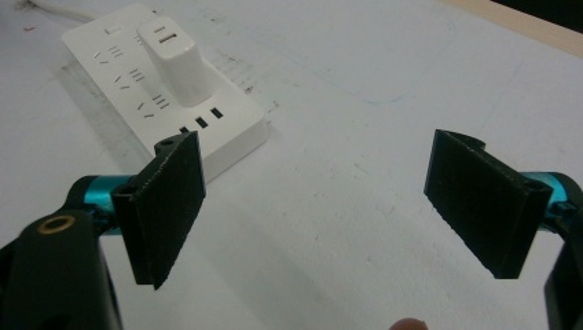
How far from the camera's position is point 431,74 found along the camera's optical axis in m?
0.29

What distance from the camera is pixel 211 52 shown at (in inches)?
12.39

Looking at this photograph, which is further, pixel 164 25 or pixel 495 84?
pixel 495 84

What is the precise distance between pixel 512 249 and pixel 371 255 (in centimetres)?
13.3

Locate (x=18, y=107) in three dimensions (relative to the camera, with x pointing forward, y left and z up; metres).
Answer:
(0.275, 0.252, 0.052)

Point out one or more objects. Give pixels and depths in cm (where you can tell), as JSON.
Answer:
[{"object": "charger", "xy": [173, 62], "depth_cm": 19.8}, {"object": "power strip", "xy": [157, 83]}]

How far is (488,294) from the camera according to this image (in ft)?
0.62

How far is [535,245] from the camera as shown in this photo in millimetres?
205

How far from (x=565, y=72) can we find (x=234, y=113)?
0.33 metres

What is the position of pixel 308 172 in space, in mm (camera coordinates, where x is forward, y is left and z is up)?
(237, -14, -6)

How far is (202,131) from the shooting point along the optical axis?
0.727 ft

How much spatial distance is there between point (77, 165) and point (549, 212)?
0.29 m

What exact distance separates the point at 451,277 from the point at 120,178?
0.20 m

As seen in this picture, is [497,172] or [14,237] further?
[14,237]

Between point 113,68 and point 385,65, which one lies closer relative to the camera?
point 113,68

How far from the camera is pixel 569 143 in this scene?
0.25 meters

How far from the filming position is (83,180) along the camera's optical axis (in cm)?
8.6

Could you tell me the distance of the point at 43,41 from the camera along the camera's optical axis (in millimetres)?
326
